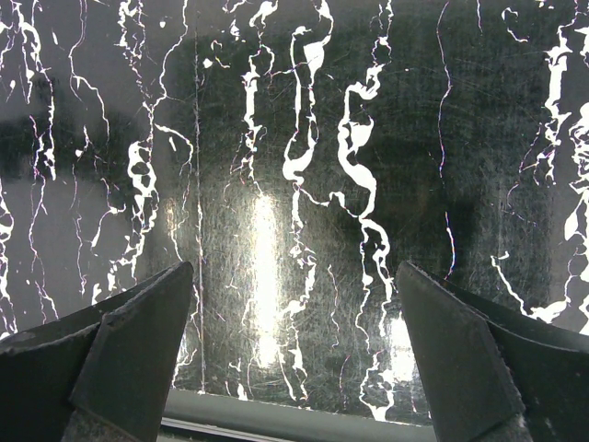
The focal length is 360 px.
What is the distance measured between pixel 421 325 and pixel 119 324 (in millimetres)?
93

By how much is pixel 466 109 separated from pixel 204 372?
0.269 meters

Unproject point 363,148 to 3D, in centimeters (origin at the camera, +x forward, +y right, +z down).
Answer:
(23.9, 4.4, -5.0)

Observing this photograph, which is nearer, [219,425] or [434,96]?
[434,96]

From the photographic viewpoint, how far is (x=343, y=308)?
25.3 cm

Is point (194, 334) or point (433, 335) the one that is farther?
point (194, 334)

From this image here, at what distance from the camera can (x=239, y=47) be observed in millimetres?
254

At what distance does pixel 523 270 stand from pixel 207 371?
239 millimetres

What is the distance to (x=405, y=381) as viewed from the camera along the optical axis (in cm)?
24.7

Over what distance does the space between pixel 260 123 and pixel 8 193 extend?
0.821 ft

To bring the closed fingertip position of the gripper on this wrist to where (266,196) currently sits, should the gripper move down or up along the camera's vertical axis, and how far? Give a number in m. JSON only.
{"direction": "up", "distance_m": 0.040}

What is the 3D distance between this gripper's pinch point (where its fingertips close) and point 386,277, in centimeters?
11.3

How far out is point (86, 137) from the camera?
0.296m

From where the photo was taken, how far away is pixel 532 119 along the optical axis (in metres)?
0.212

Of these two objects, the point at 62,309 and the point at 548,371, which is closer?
the point at 548,371

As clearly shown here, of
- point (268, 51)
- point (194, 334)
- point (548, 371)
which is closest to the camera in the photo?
point (548, 371)

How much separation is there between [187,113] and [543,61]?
0.235 meters

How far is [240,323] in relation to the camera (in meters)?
0.275

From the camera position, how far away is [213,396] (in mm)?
289

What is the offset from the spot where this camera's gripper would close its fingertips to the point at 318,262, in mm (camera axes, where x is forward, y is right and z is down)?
(105, 16, 7)

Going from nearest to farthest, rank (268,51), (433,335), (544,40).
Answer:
(433,335), (544,40), (268,51)

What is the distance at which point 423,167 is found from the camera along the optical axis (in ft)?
0.755

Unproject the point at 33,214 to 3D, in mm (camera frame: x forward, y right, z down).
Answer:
(319, -237, -10)

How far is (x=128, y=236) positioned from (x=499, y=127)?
0.922ft

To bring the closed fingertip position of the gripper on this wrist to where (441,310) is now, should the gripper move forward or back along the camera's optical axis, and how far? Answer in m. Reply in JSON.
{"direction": "back", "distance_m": 0.044}

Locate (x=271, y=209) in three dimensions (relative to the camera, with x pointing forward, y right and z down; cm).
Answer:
(26.0, -2.0, -1.1)

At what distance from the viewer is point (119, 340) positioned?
8.9 cm
